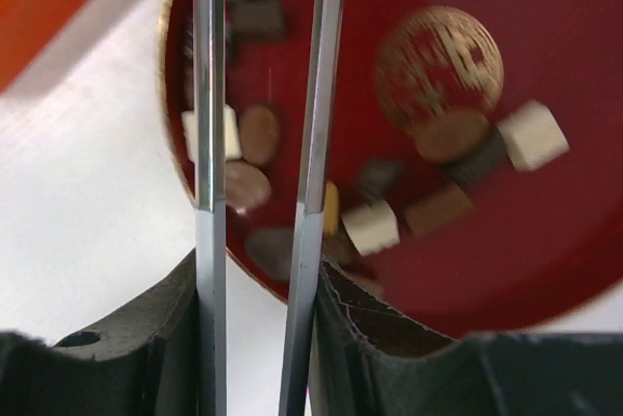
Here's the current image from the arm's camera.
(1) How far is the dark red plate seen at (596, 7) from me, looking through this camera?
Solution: It's about 24.9 centimetres away.
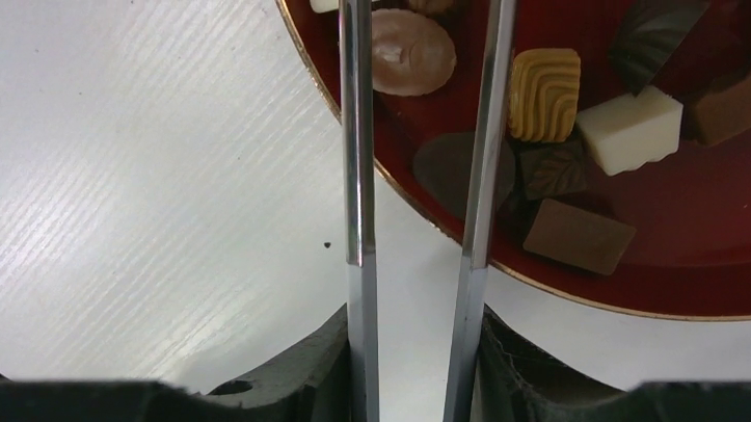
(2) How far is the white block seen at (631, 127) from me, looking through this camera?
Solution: It's about 13.7 centimetres away.
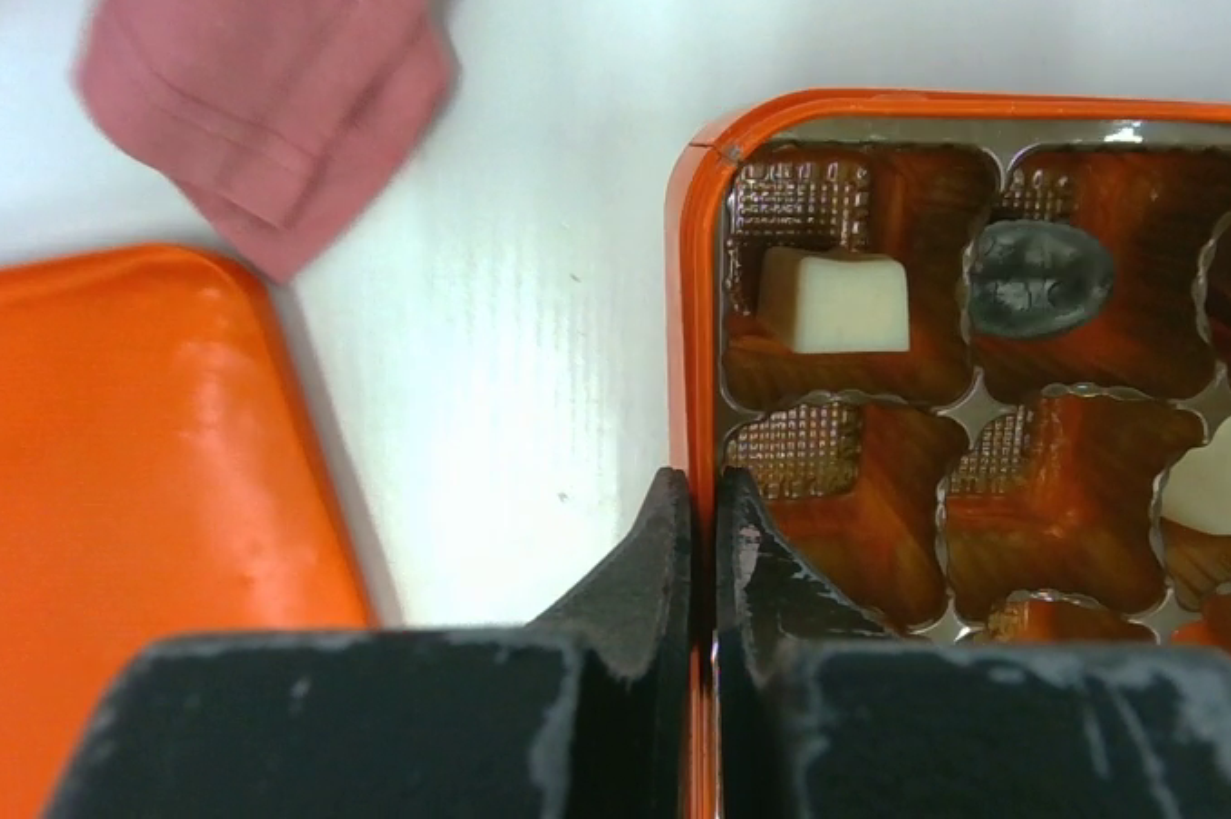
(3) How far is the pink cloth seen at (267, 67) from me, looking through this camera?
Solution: It's about 16.8 centimetres away.
